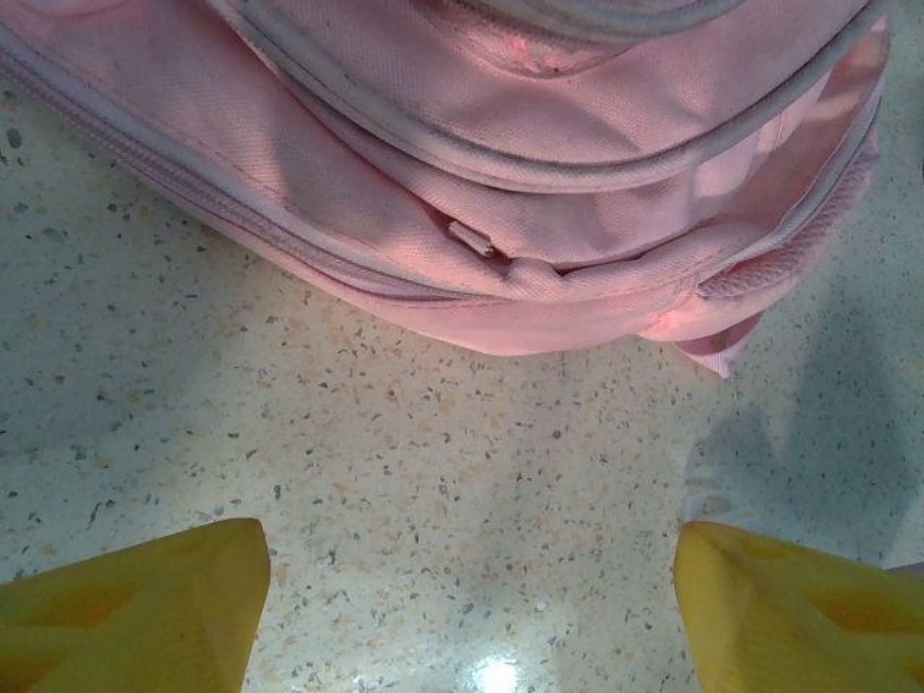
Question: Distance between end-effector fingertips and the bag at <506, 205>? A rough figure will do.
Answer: 0.08 m

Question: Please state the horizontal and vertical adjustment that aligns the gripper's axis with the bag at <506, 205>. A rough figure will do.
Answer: 0.01 m to the right and 0.04 m up

